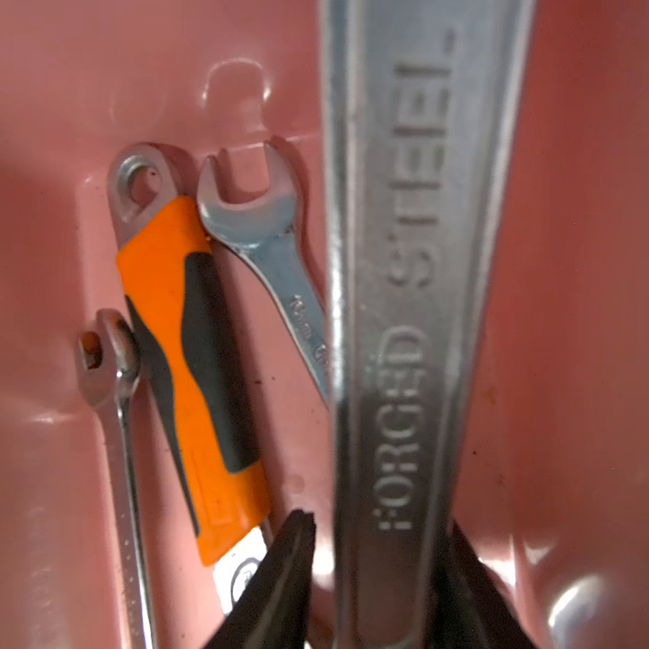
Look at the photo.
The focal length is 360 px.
- In gripper-forward terms, how far away is the thinner spanner at pixel (114,421) from the tips?
- 0.030 metres
- what correction lines the end effector up with the orange-handled adjustable wrench at pixel (199,365)? horizontal and vertical
- Left: 0.050 metres / up: 0.027 metres
- The open-ended spanner at pixel (267,236) closer than 0.04 metres to the fingertips? Yes or no?
- No
- Lateral shift needed to align the end effector with the thinner spanner at pixel (114,421)?
- Left: 0.081 metres
- in gripper frame, up/down to the thinner spanner at pixel (114,421)?
- Up: 0.007 metres
